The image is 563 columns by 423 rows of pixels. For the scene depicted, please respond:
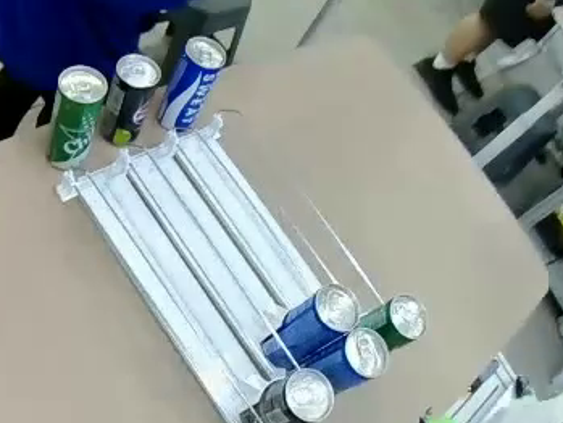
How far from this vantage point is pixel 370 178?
904 millimetres

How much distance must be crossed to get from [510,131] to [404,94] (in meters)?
1.368

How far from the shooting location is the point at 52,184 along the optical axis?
65.5 centimetres

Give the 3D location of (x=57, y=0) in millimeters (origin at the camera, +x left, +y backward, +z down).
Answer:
(302, -740, -302)

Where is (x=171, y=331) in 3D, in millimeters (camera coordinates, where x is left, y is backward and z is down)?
(121, -628, 132)

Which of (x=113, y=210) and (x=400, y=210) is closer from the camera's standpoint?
(x=113, y=210)

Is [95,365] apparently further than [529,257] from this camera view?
No

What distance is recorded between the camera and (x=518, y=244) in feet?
3.335

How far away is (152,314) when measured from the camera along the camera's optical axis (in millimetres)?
633

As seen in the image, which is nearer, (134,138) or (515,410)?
(134,138)

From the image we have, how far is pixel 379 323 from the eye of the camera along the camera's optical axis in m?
0.617

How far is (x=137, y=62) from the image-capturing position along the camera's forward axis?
2.148 ft

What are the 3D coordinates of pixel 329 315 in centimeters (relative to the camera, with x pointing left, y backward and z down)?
(-4.9, -56.7, 10.1)

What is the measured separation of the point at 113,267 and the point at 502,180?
90.81 inches

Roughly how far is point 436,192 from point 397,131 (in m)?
0.125

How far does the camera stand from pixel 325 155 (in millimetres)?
882

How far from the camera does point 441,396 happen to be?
30.16 inches

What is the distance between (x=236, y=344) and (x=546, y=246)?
2.158 m

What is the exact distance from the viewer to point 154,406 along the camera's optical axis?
1.912 feet

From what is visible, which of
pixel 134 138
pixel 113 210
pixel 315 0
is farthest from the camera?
pixel 315 0

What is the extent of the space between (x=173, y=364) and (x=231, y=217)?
0.210 metres

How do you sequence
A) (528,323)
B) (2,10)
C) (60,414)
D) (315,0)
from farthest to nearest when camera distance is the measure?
(315,0)
(528,323)
(2,10)
(60,414)

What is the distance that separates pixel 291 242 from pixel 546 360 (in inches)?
77.75
